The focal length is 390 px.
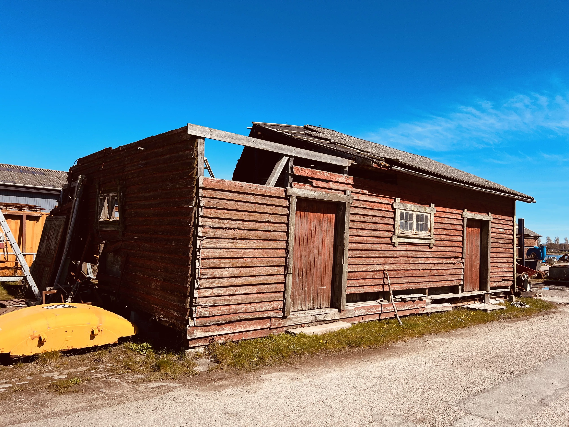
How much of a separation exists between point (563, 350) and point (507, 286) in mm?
7172

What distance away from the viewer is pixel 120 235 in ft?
28.7

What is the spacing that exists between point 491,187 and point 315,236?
23.9ft

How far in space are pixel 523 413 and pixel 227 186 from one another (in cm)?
515

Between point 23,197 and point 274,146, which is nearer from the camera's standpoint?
point 274,146

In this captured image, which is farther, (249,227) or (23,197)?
(23,197)

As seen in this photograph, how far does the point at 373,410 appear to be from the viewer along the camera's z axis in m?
4.48

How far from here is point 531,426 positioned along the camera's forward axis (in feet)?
13.7

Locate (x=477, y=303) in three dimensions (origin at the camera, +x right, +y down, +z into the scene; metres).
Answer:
(6.29, 2.92, 12.67)

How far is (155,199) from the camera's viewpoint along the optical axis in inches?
297

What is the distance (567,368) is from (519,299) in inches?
359

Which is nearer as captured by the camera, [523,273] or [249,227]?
[249,227]

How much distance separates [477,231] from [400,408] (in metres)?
9.94

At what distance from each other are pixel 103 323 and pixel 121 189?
3387 mm

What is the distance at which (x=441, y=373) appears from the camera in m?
5.93

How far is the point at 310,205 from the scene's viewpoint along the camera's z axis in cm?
821

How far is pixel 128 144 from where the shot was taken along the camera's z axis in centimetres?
860

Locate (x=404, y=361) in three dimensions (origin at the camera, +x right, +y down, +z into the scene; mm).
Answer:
(2015, 2473, 6496)

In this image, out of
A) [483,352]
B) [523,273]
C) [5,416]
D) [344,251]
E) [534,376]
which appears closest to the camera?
[5,416]

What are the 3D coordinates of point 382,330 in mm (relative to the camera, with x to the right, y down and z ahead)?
(2117, 2526, 8391)

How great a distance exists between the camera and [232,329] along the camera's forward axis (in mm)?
6789

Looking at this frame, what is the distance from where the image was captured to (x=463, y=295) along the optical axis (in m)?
12.0

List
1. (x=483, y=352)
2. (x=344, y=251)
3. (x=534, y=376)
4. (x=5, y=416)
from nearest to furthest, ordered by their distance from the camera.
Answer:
(x=5, y=416) < (x=534, y=376) < (x=483, y=352) < (x=344, y=251)
